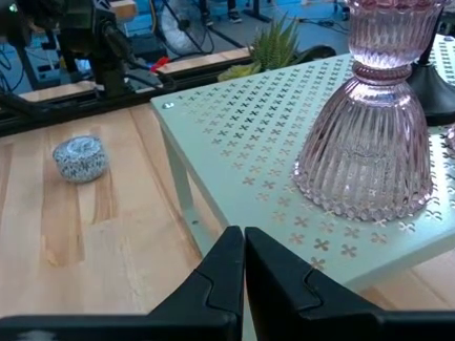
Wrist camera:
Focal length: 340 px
Input: Starting from the centre of the picture, which direction leads toward the stubby blue patterned holder near (79, 155), left or right?
[A] right [B] left
Output: B
Input: Which half of the photo would a careless crop have to discard to lose the stubby blue patterned holder near (79, 155), left or right?
[A] left [B] right
Output: A
